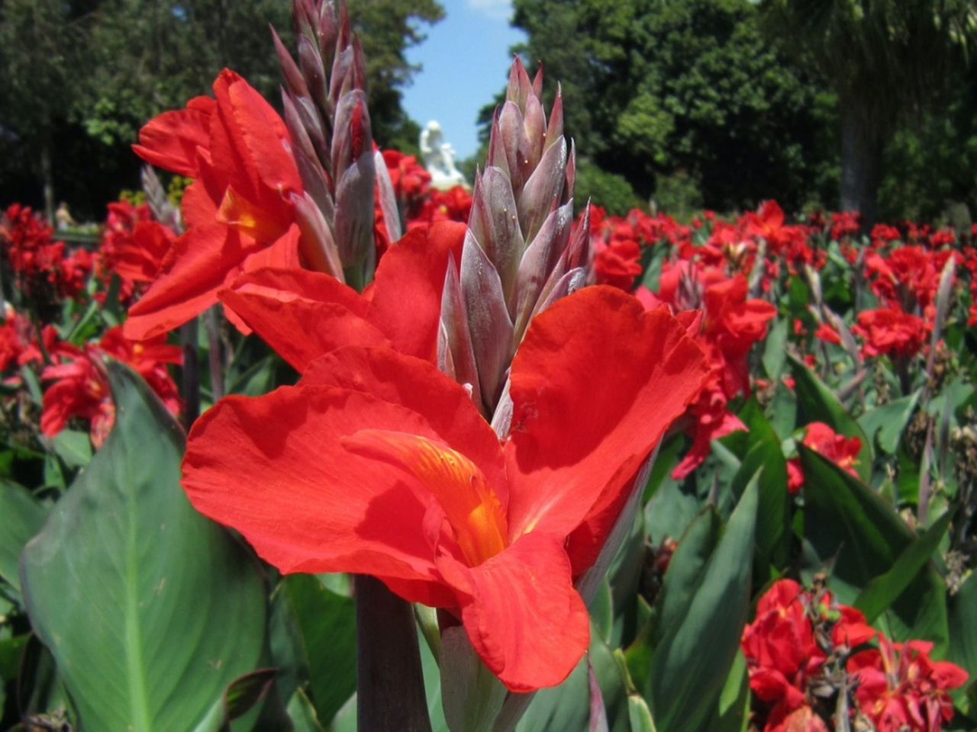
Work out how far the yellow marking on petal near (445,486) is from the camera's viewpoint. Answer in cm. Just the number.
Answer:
33.2
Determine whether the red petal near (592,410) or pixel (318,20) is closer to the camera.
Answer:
red petal near (592,410)
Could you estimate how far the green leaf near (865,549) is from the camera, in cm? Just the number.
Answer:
85.8
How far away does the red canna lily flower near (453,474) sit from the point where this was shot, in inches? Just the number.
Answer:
13.1
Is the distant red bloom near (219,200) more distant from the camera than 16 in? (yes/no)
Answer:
yes
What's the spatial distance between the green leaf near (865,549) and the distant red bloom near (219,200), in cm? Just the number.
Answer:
51.8
